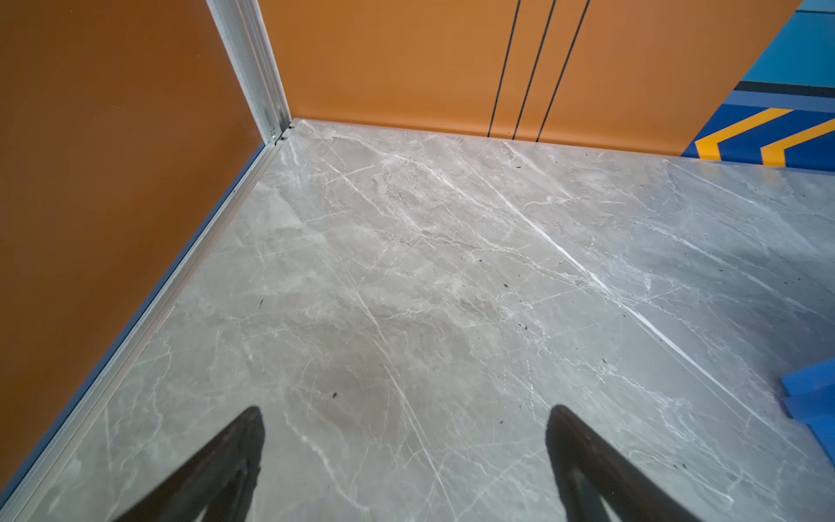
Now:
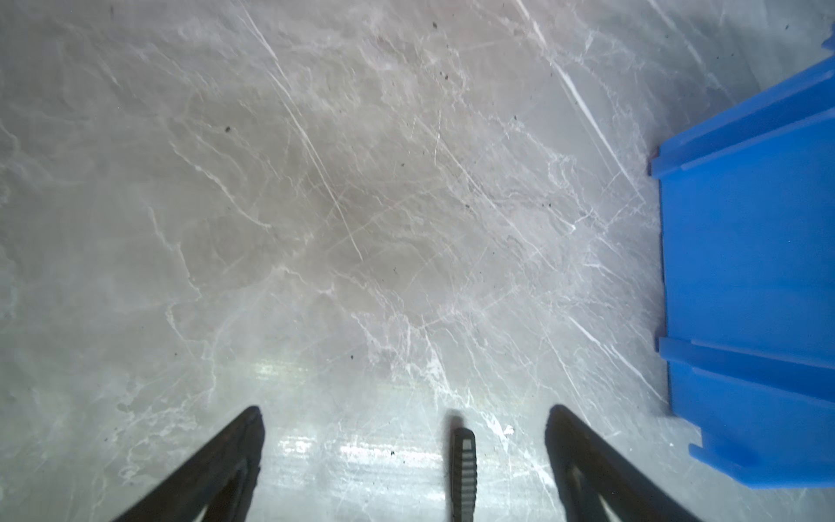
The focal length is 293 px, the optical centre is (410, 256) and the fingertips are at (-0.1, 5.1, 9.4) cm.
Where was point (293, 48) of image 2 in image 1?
[392, 316]
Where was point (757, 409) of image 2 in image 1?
out of view
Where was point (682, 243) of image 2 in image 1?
out of view
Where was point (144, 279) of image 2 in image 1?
out of view
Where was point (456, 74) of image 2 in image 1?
[534, 324]
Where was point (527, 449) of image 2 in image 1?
out of view
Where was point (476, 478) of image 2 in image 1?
out of view
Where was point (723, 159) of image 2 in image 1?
out of view
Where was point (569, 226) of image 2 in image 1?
[724, 497]
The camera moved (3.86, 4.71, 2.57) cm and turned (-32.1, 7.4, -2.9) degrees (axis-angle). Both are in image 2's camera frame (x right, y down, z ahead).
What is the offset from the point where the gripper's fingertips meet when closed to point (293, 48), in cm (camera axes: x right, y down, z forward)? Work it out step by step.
Match in image 1: (392, 316)
Lens distortion: small, but non-square pixels can throw off triangulation
Depth ≈ 21.6 cm
Right of the camera ≈ -8.7 cm
Down from the camera ≈ -14.4 cm
From the fingertips = (right, down, depth) - fingertips = (-8.7, -14.4, 21.6) - (-0.1, 5.1, 9.4) = (-8.6, -19.5, 12.2) cm
Would closing now pinch that exact spot? no
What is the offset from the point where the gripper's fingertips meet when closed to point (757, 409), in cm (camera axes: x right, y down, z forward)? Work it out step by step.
Match in image 1: out of view, so can't triangulate
Depth ≈ 17.6 cm
Right of the camera ≈ 20.9 cm
Down from the camera ≈ 8.6 cm
From the fingertips = (right, down, depth) - fingertips = (20.9, 8.6, 17.6) - (-0.1, 5.1, 9.4) = (21.0, 3.5, 8.2) cm
Would closing now pinch that exact spot? no
